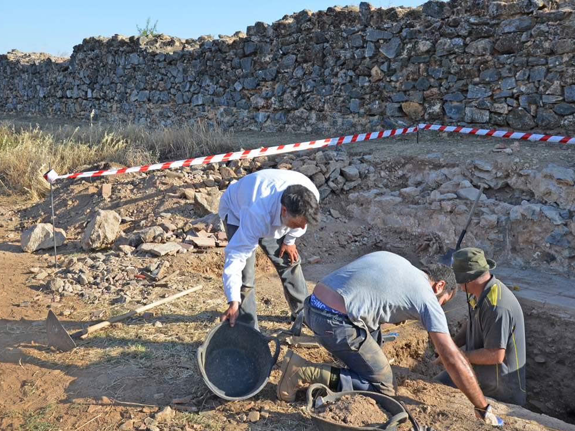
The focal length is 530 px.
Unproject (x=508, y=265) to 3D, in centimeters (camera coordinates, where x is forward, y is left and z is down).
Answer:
(660, -268, 61)

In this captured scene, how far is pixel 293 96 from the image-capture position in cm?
1093

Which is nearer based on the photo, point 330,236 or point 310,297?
point 310,297

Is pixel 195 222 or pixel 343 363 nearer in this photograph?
pixel 343 363

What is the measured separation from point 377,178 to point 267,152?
175 cm

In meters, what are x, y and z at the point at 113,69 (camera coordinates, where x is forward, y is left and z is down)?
(14.93, 4.95, -4.17)

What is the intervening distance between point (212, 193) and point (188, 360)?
3.89m

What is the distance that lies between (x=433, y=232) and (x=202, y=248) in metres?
3.05

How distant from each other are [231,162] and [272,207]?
533 centimetres

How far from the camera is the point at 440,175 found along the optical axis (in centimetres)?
762

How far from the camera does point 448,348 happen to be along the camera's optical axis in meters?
3.27

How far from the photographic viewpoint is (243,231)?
3883 mm

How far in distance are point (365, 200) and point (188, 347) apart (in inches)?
160

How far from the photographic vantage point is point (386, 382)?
372cm

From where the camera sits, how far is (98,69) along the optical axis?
15.5 meters

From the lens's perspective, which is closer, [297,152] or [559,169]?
[559,169]

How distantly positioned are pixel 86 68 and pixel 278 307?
42.9 ft

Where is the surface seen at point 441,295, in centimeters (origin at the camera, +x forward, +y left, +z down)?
(417, -119, 61)

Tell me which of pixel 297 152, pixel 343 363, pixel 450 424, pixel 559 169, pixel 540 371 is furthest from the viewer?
pixel 297 152

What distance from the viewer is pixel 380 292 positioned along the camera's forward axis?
3.54 meters

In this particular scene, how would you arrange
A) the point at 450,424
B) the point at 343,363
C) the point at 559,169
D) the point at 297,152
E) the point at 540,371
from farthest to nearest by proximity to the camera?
the point at 297,152 → the point at 559,169 → the point at 540,371 → the point at 343,363 → the point at 450,424

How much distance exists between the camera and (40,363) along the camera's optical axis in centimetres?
427

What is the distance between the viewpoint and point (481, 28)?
27.8 feet
